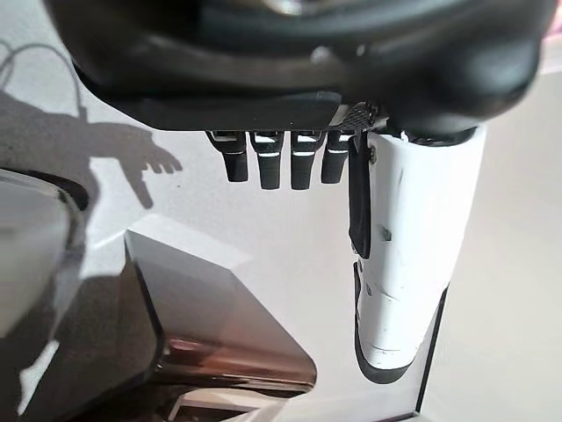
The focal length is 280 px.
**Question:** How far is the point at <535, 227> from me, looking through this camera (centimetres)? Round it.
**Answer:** around 114 centimetres

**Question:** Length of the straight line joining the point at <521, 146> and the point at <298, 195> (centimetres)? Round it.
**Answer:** around 104 centimetres

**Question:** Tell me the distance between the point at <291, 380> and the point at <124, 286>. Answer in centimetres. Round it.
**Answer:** around 39 centimetres

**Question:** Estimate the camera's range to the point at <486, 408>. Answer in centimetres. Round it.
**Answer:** around 118 centimetres

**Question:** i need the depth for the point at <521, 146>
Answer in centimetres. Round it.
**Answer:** around 121 centimetres

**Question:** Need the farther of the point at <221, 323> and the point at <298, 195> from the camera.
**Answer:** the point at <298, 195>

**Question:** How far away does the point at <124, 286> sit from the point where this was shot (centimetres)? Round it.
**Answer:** around 58 centimetres

